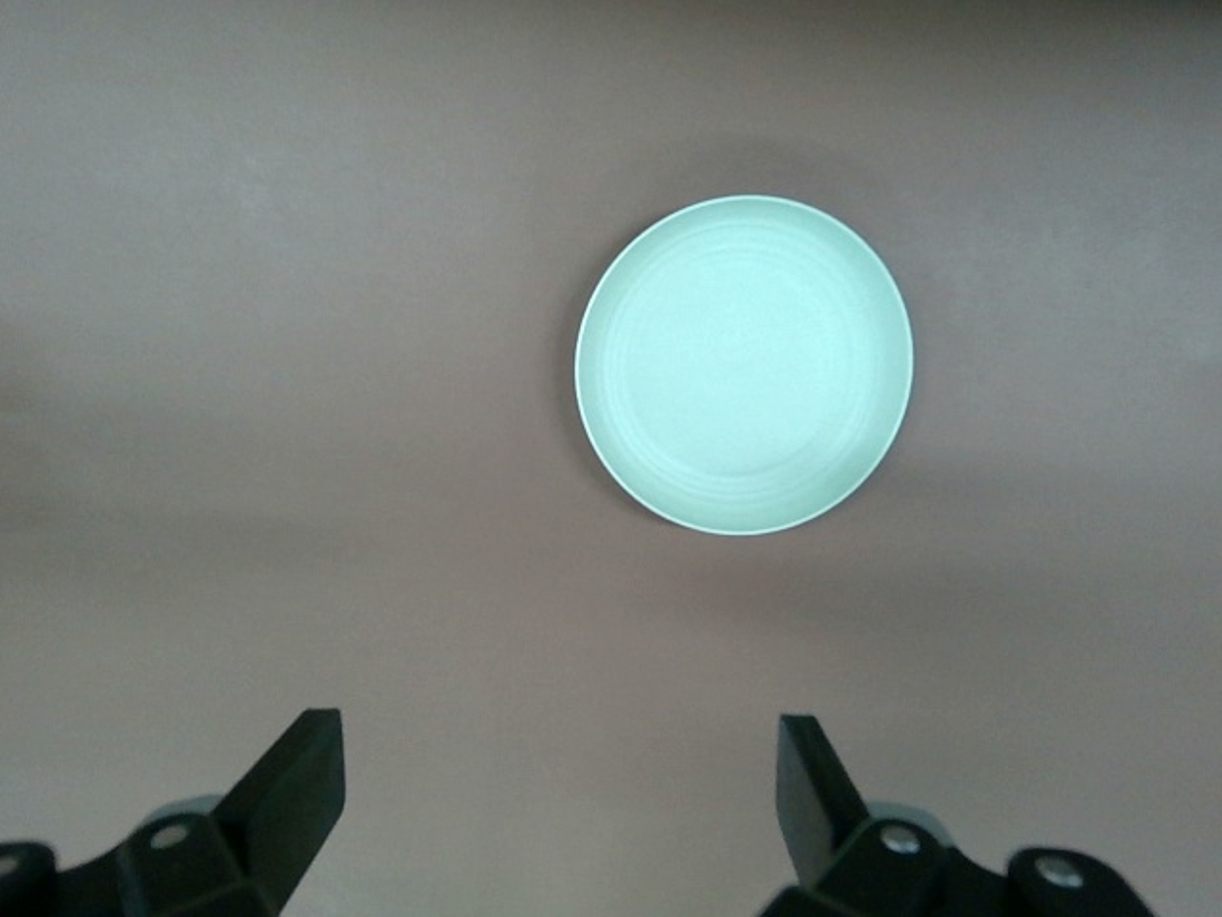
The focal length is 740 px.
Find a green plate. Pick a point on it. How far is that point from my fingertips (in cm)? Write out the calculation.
Where the fingertips would meet: pixel (567, 730), depth ~ 16.4 cm
Green plate: pixel (745, 342), depth ~ 50.9 cm
Ahead = object depth - fingertip depth = 50.9 - 16.4 = 34.5 cm
Right of the fingertips ~ 10.0 cm
Down from the fingertips ~ -14.1 cm
Total distance = sqrt(ahead**2 + right**2 + down**2) = sqrt(34.5**2 + 10.0**2 + (-14.1)**2) = 38.6 cm
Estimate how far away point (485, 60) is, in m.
0.476
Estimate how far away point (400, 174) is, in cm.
49.0
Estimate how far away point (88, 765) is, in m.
0.570
